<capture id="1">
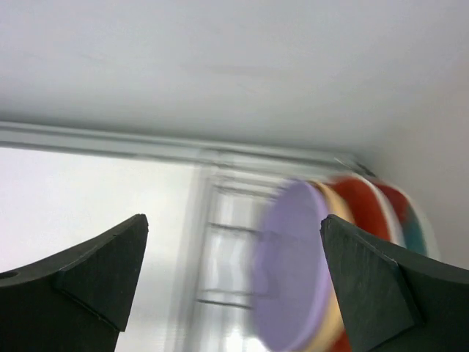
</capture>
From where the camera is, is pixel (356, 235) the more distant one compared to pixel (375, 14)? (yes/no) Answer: No
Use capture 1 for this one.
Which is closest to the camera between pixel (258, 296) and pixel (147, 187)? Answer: Pixel (258, 296)
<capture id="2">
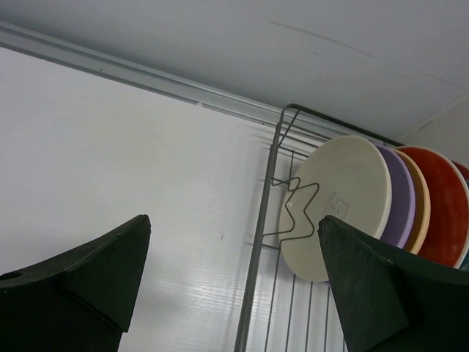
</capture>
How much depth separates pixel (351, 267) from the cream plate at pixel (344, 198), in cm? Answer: 25.6cm
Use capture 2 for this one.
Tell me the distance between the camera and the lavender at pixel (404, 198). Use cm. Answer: 31.1cm
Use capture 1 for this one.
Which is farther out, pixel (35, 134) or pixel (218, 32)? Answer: Pixel (35, 134)
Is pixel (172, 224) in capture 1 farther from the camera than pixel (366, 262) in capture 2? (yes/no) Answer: Yes
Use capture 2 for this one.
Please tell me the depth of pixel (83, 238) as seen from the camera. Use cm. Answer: 37.8cm
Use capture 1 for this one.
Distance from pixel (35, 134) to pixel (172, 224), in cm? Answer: 30.5cm
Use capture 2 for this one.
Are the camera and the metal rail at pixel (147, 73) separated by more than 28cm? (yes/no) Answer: Yes
